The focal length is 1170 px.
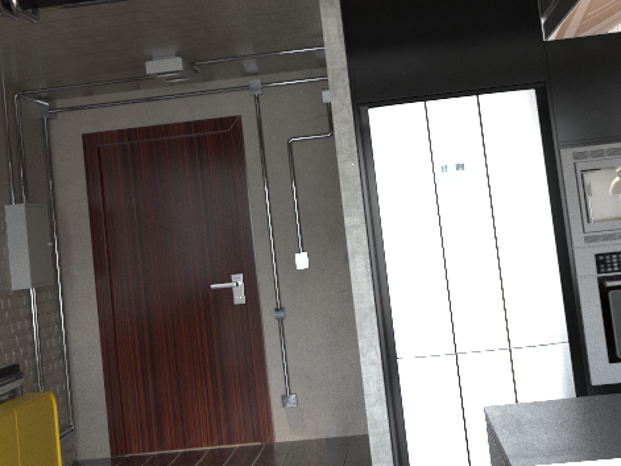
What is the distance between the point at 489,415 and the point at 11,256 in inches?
193

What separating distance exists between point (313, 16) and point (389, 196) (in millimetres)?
1428

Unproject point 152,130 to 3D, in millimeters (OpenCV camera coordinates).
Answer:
(-1101, -714, 8058)

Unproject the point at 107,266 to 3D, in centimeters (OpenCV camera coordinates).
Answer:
(-141, 22, 809)

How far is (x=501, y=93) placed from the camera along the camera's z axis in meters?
4.96

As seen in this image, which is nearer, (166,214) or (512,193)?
(512,193)

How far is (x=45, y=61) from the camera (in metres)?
6.46

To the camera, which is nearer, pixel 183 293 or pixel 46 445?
pixel 46 445

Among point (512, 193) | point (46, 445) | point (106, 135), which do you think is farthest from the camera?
point (106, 135)

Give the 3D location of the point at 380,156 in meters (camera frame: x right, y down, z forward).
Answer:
(0.30, -0.33, 5.01)

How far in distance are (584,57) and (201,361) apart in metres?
4.02

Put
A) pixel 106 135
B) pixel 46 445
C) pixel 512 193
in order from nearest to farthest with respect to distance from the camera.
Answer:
pixel 512 193
pixel 46 445
pixel 106 135

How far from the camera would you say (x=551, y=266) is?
16.3 feet

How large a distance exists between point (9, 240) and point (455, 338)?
126 inches

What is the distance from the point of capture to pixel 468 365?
4983mm

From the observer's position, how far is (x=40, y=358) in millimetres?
7412

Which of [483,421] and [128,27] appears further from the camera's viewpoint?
[128,27]

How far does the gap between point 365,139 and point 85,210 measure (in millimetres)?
3206

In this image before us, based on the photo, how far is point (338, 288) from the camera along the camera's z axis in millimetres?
7989

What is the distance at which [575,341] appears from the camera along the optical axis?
5127mm

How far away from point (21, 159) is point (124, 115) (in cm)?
98

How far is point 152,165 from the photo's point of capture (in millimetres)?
8115

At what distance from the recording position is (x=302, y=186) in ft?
26.3
